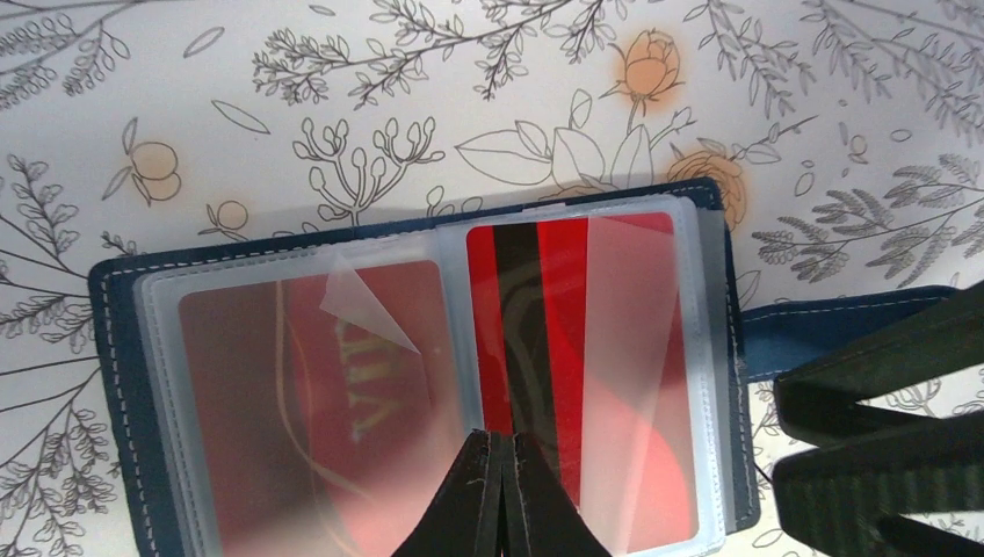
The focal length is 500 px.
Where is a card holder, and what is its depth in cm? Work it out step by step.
Position in the image: (172, 510)
Endpoints: (113, 420), (465, 374)
Span in the image = √((465 - 113)² + (420 - 374)²) = 355 px
Actual span ≈ 8.1 cm
Depth = focal length × actual span / span in the image = 500 × 8.1 / 355 = 11.4 cm
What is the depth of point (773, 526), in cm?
15.2
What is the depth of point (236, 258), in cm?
11.5
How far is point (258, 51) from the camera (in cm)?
11.8
